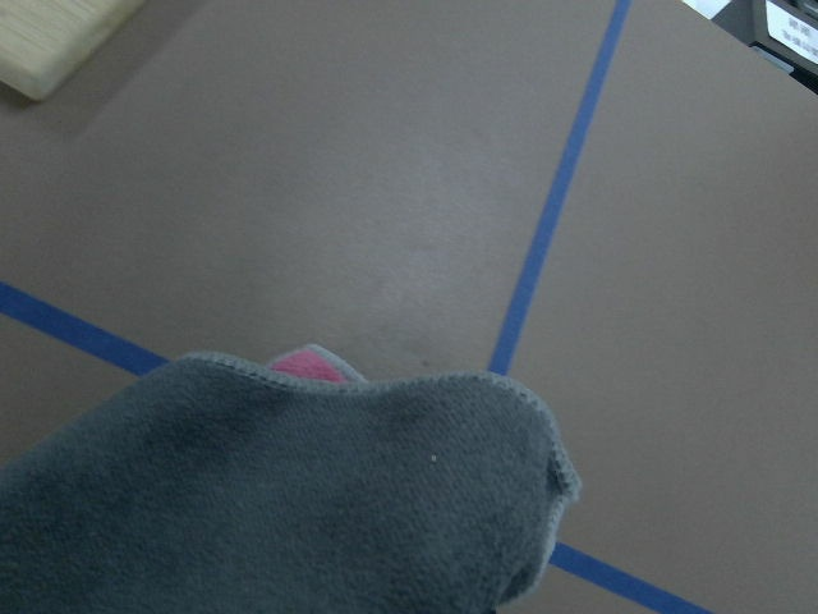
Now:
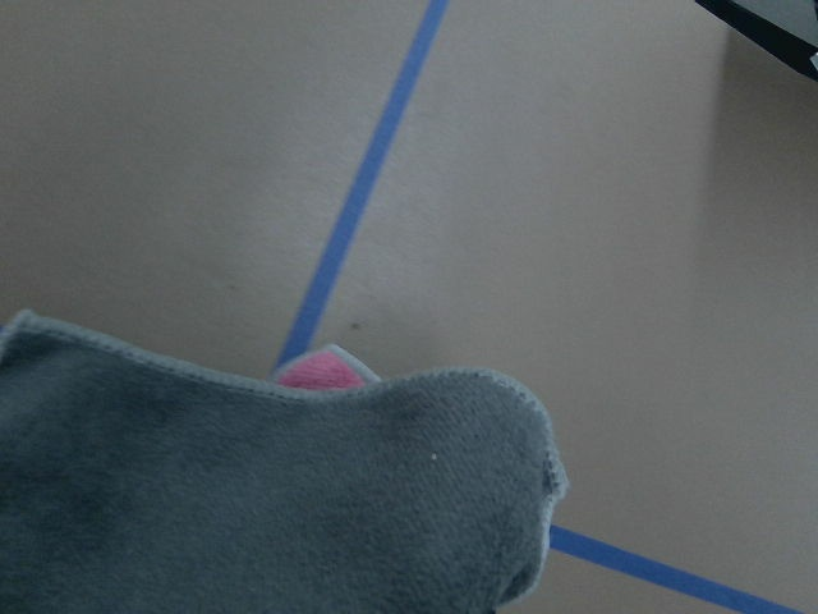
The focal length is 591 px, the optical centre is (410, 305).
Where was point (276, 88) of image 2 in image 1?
[457, 177]
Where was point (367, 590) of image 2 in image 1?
moved
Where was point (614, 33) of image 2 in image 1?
[746, 126]
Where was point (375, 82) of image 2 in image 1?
[539, 171]
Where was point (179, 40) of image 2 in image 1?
[376, 131]
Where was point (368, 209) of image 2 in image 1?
[537, 292]
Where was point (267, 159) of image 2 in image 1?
[450, 242]
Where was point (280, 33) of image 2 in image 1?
[459, 125]
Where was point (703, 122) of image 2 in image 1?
out of view
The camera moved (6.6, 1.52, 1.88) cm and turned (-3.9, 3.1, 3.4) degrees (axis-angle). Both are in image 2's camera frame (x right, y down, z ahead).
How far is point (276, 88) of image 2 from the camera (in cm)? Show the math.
Match in image 1: (457, 177)
Lens distortion: small
Without the rotation = (457, 177) rotated by (3.9, -3.1, -3.4) degrees = (416, 133)
Shift in x = 416 - 276 = 140 px
Pixels from centre = 416 - 410 = 6 px
Depth = (focal length × move right - pixels from centre × move ahead) / shift = (591 × 6.6 - 6 × 1.88) / 140 = (3900.6 - 11.28) / 140 = 3889.32 / 140 = 27.8 cm
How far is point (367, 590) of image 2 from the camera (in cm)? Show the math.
Match in image 1: it moved, so can't triangulate
Depth by eye ≈ 16.1 cm
